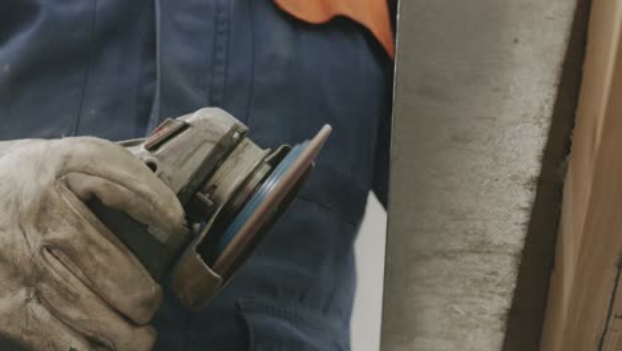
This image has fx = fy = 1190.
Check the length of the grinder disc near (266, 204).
4.6 inches.
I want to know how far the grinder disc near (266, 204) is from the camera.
30.1 inches.
